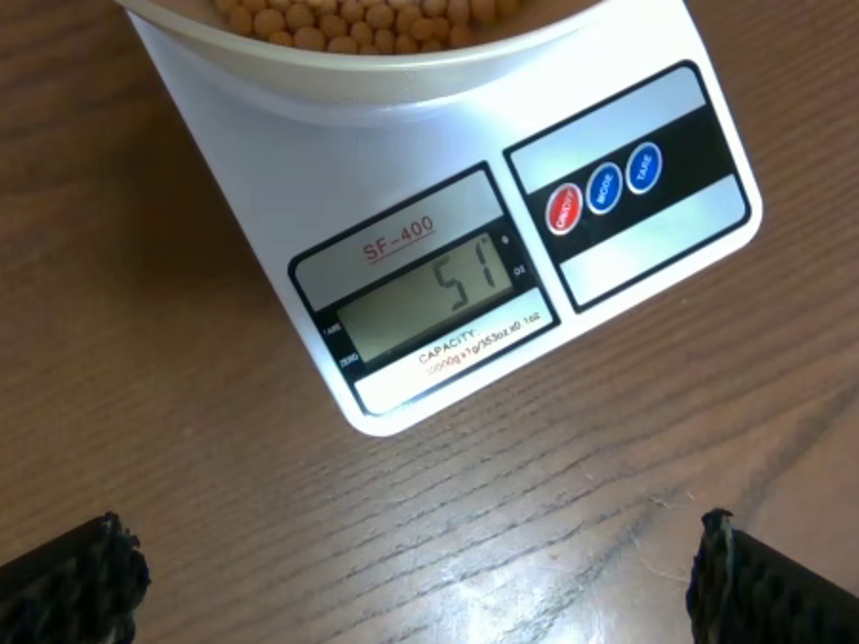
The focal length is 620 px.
gripper pushed 52mm where it points... still short of the scale @ (465, 221)?
Options: No | Yes
Yes

Is the gripper currently to the right of the display @ (461, 279), so that it must move left?
Options: Yes | No
No

How far ahead, along the approach direction, is the display @ (461, 279) from the gripper fingers?
Options: 74mm | 108mm
108mm

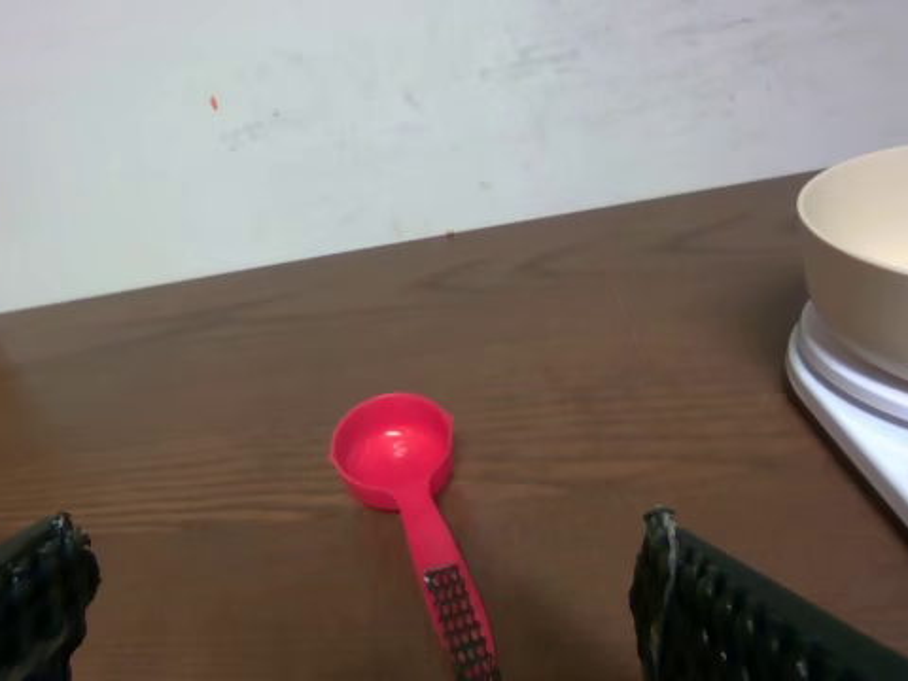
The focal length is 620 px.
gripper pushed 380mm where it points... still short of the red scoop @ (390, 453)?
Options: No | Yes
No

Is the gripper currently to the right of the scale @ (895, 422), so that it must move left?
Options: No | Yes
No

How far ahead, along the approach direction, is the scale @ (895, 422) from the gripper fingers?
Options: 314mm | 77mm | 155mm
155mm

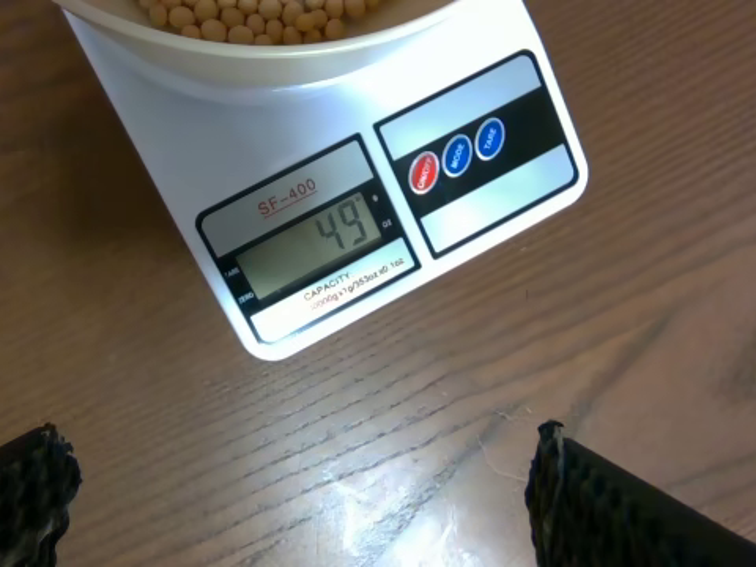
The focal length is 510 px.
gripper pushed 240mm where it points... still short of the display @ (339, 230)?
Options: No | Yes
No

Is the gripper currently to the right of the scale @ (342, 188), so that it must move left?
Options: No | Yes
No

How far ahead, along the approach direction, is the scale @ (342, 188) from the gripper fingers?
Options: 190mm | 113mm
113mm

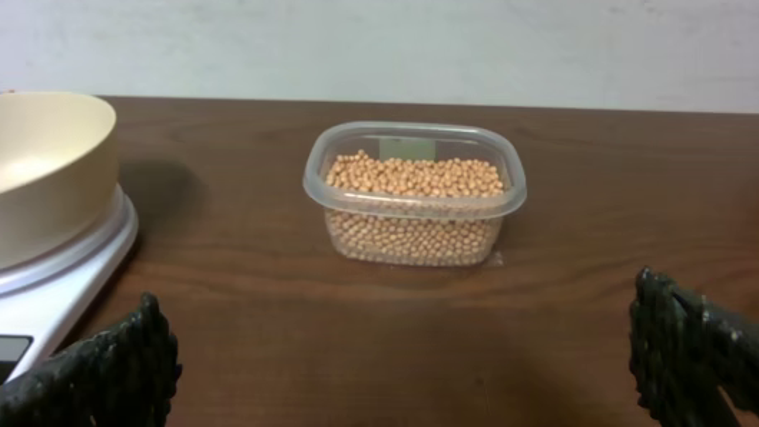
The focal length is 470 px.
gripper pushed 70mm where it points... still short of the scale @ (9, 311)?
Options: No | Yes
Yes

Is the gripper currently to the right of the scale @ (9, 311), so that it must move left?
Options: No | Yes
Yes

